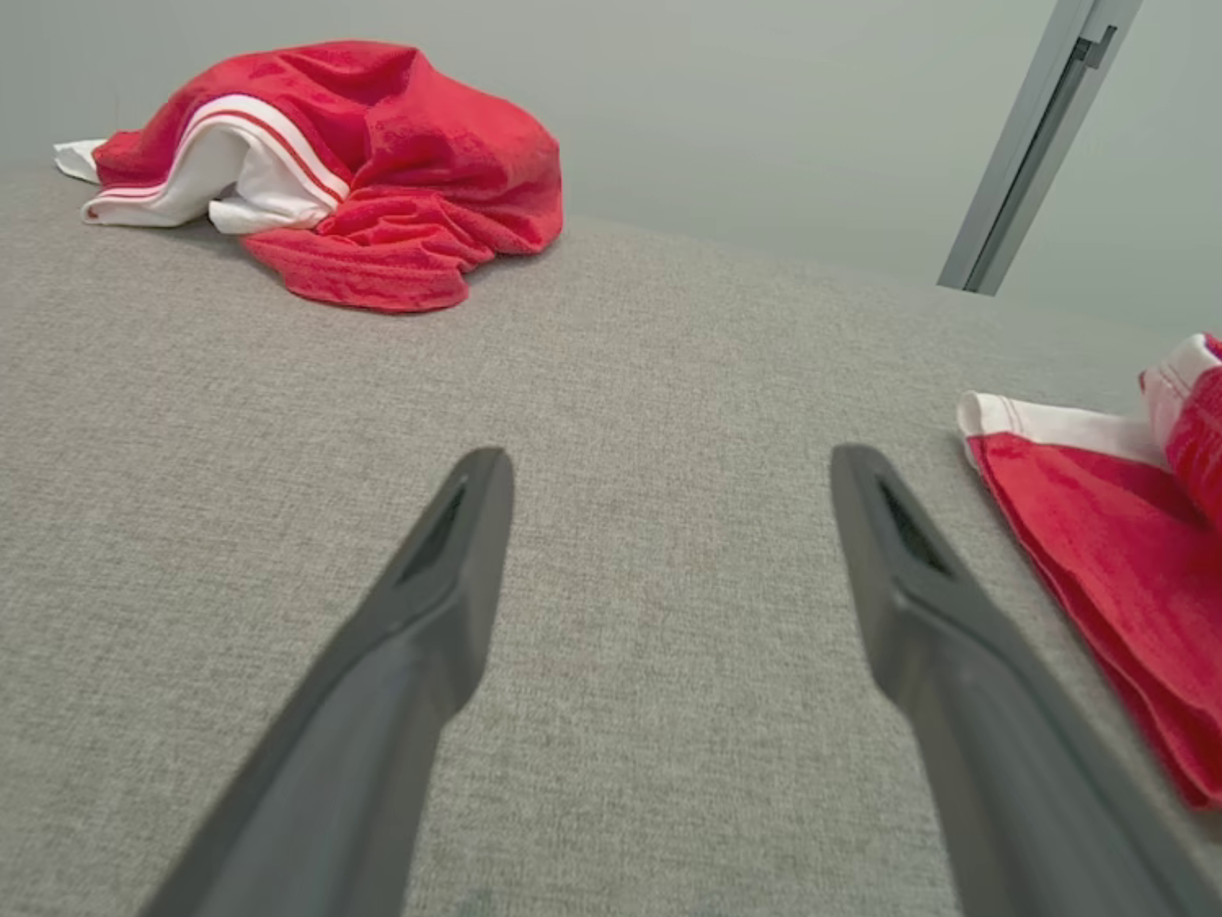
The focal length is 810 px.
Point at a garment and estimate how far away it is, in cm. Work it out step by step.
Position in the image: (345, 159)
Endpoints: (115, 137), (560, 203)
Size in the image = √((560 − 115)² + (203 − 137)²) = 450 px
Real size ≈ 20.2 cm
Depth = focal length × real size ÷ size in the image = 810 × 20.2 ÷ 450 = 36.4 cm
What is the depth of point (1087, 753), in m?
0.065
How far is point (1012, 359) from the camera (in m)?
0.393
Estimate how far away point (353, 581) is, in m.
0.209
